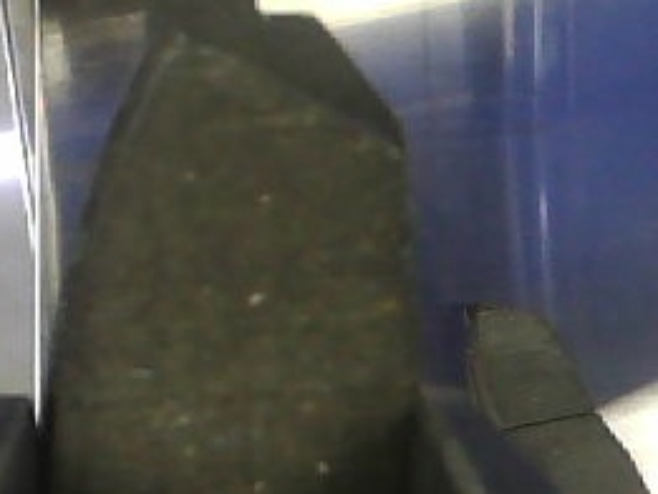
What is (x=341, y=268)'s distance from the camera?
0.11 metres

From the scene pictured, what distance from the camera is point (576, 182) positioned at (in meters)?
0.52

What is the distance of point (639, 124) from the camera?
0.55m

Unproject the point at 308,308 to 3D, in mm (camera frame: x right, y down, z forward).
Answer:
(-2, 5, 110)

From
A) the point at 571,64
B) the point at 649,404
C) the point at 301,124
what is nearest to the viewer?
the point at 301,124

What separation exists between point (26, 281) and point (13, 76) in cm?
15.1

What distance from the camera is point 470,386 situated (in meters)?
0.42

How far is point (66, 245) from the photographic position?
453 millimetres

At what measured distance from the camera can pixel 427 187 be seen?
0.51 m

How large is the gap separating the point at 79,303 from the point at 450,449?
34 millimetres

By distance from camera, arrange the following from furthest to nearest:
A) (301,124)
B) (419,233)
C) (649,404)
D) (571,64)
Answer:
(571,64), (419,233), (649,404), (301,124)

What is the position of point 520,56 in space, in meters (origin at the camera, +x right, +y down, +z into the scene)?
(0.088, -0.088, 0.582)

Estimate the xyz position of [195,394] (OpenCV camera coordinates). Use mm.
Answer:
(-11, 13, 108)

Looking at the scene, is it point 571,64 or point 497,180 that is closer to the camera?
point 497,180

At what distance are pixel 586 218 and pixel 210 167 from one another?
0.41 meters

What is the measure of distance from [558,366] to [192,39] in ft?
1.09

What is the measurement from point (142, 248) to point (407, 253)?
24mm

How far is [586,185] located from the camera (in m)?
0.52

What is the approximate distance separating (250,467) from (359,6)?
20.23 inches

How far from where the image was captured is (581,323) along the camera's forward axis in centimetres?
45.5

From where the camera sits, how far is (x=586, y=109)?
55.5 centimetres

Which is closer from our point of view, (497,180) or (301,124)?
(301,124)

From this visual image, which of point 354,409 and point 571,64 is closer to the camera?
point 354,409
